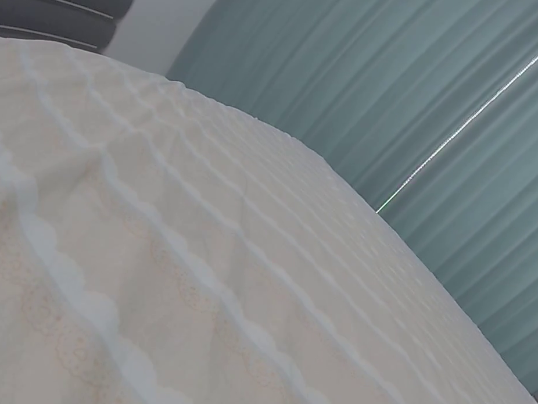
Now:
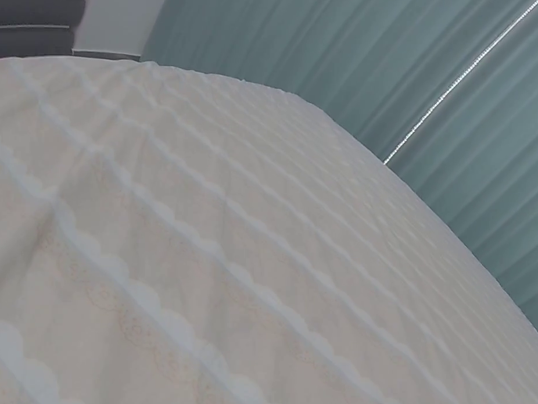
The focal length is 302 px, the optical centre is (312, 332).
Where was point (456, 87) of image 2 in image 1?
[446, 147]
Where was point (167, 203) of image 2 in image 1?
[195, 185]
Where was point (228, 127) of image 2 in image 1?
[244, 148]
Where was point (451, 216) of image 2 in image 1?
[434, 267]
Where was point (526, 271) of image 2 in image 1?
[505, 322]
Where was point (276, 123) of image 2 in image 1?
[284, 157]
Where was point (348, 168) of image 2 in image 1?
[345, 205]
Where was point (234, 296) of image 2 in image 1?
[251, 264]
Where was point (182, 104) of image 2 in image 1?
[206, 122]
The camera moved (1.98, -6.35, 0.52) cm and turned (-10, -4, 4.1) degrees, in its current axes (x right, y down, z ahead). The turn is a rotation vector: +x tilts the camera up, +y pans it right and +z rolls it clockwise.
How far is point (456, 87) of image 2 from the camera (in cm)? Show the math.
In image 1: (446, 147)
Lens distortion: too large to triangulate
Depth by eye ~ 99.1 cm
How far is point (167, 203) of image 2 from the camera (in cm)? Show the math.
In image 1: (195, 185)
Lens distortion: too large to triangulate
Depth by eye ~ 22.7 cm
